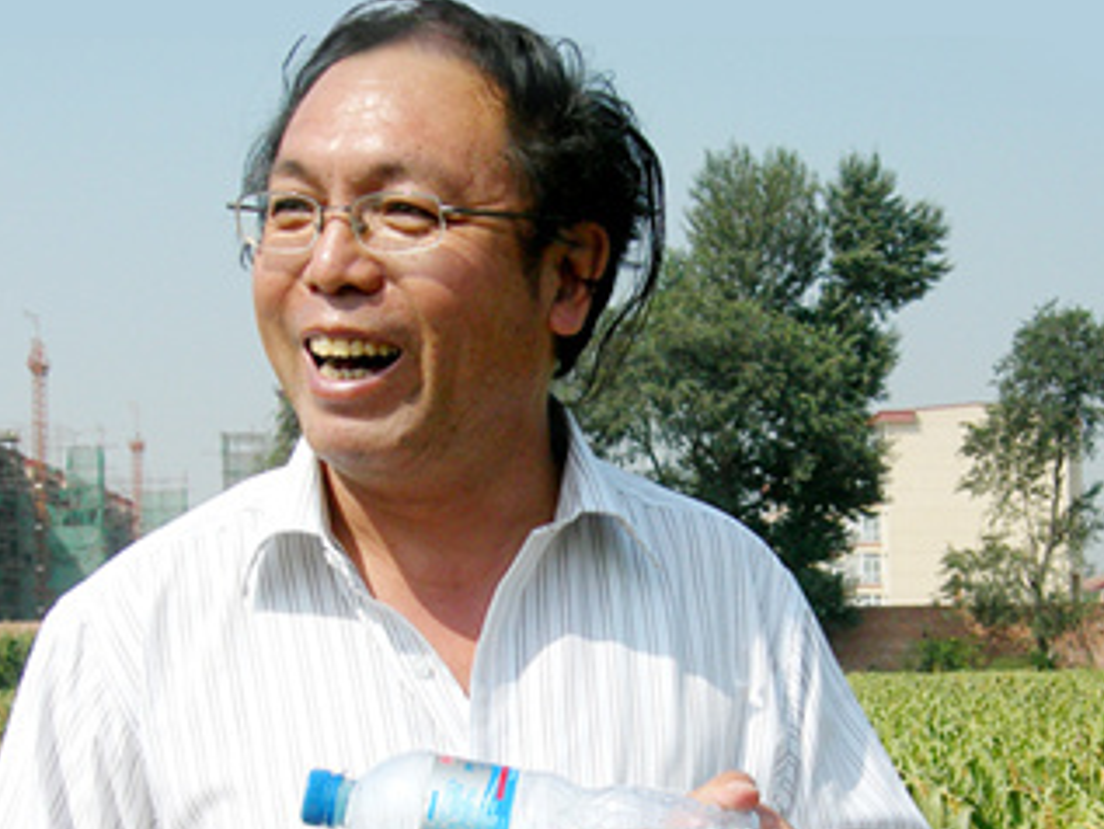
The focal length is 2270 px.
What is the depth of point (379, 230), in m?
1.203
